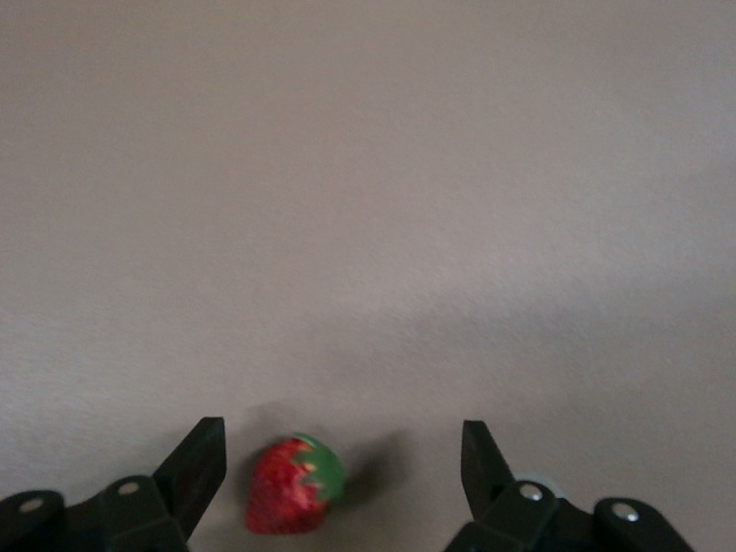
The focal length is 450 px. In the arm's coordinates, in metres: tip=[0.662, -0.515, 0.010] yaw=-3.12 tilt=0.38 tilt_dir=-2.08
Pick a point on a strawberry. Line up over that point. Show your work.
Strawberry: at (297, 480)
Where the gripper would land: (339, 445)
Offset right in the image: about -0.017 m
Offset up in the image: about -0.009 m
Image right, in the arm's axes = (cos(yaw), sin(yaw)) = (cos(-3.12), sin(-3.12)) = (-1.000, -0.022)
Image up, in the arm's axes = (-sin(yaw), cos(yaw)) = (0.022, -1.000)
Move = offset right * image right + offset up * image up = -0.017 * (-1.000, -0.022) + (-0.009) * (0.022, -1.000) = (0.017, 0.009) m
New position = tip + move = (0.662, -0.515) + (0.017, 0.009) = (0.679, -0.506) m
Distance to move = sqrt(0.017^2 + 0.009^2) = 0.019 m
Already lined up (within 0.02 m)? 0.019 < 0.02, so yes
